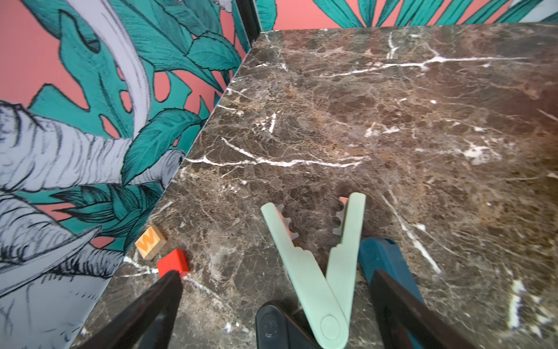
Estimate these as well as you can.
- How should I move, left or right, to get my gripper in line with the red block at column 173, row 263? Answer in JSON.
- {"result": "left"}
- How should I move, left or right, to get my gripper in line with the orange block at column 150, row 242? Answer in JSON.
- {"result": "left"}
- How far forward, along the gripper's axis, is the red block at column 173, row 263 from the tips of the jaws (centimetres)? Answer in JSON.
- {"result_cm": 10.6}
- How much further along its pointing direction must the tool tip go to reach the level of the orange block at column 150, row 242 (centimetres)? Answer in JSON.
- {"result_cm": 13.2}
